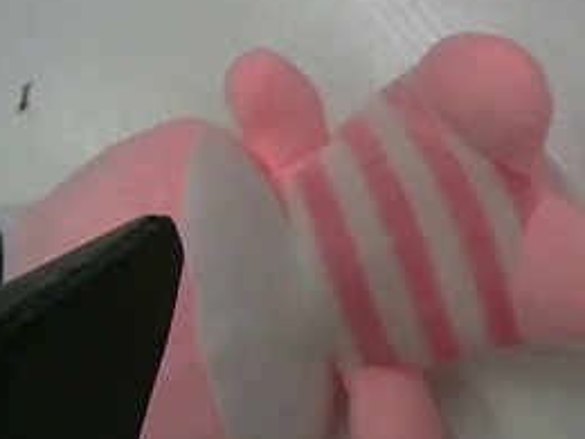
Q1. How far back from the lens is the point at (124, 196)?
[A] 25.3 centimeters [B] 12.0 centimeters [C] 53.5 centimeters
A1. A

Q2. Which is farther from the spot the photo was taken from, the point at (572, 106) or the pink toy at (347, 269)?
[A] the point at (572, 106) [B] the pink toy at (347, 269)
A2. A

Q3. Depth of the point at (1, 381) from the viewer?
[A] 19.7 centimeters [B] 37.8 centimeters [C] 5.3 centimeters [D] 10.2 centimeters
A3. D

Q4. So how far away from us is the point at (284, 343) in this picture?
[A] 80.3 centimeters [B] 44.4 centimeters [C] 24.5 centimeters
A4. C

Q5. What's the distance to the point at (520, 219) from the camera position?
[A] 5.6 centimeters [B] 24.0 centimeters [C] 11.6 centimeters [D] 49.3 centimeters
A5. B

